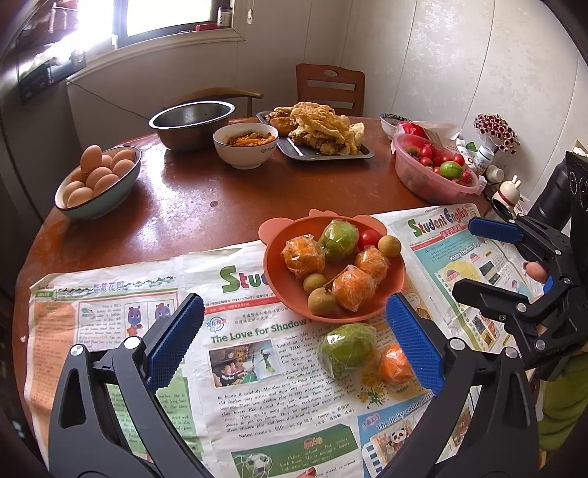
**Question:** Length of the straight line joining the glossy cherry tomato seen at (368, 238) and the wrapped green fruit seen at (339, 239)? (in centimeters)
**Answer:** Just about 4.1 cm.

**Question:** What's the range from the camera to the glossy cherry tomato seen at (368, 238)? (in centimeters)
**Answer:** Estimated at 25.0 cm.

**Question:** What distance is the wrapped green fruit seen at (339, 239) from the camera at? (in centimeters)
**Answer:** 23.4 cm or so.

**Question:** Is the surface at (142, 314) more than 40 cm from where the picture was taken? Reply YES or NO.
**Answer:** NO

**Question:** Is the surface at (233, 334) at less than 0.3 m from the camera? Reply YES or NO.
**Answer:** YES

